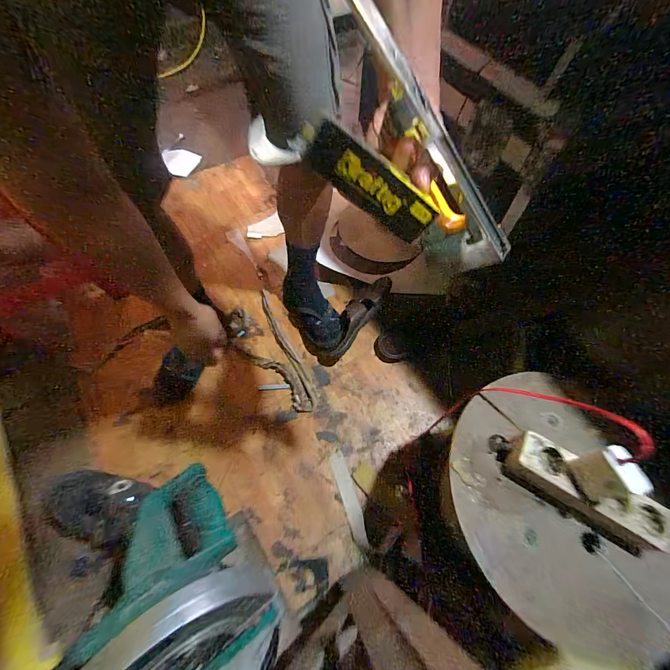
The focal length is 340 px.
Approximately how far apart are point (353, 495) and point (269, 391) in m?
0.300

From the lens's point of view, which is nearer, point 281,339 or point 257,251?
point 281,339

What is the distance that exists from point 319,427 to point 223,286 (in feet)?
1.569

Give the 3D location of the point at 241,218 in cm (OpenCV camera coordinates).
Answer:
(-30.3, -37.5, 109.0)

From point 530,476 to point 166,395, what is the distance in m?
0.748

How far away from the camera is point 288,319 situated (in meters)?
0.907

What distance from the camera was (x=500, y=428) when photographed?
0.523 m

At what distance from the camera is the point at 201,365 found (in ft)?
2.750

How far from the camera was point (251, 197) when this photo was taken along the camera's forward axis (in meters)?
1.122

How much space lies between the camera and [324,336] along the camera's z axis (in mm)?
864

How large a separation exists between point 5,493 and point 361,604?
73.3 cm

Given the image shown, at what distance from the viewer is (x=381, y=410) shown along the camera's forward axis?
0.817 m

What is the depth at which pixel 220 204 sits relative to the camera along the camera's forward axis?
1119 millimetres

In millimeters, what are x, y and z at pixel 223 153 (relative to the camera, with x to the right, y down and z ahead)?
(-402, -652, 1214)

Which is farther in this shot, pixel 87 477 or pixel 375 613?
pixel 87 477

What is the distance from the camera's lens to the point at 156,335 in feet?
2.789

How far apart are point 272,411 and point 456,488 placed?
44.9cm

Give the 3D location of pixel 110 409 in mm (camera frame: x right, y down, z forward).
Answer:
(-520, 171, 779)

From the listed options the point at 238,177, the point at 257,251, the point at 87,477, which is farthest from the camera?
the point at 238,177

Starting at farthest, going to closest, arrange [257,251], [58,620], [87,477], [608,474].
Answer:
[257,251] → [87,477] → [58,620] → [608,474]

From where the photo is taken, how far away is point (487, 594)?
574 mm

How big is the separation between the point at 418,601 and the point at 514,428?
36.2 centimetres

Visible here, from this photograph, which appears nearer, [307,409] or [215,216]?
[307,409]
